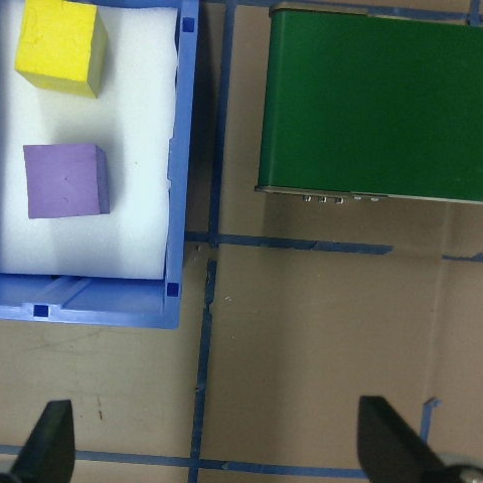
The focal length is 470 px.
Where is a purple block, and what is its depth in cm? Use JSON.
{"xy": [64, 180], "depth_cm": 37.3}
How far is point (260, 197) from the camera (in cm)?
46.5
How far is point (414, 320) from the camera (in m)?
0.473
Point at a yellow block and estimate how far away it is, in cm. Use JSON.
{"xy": [59, 47], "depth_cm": 36.7}
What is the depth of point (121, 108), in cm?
42.6
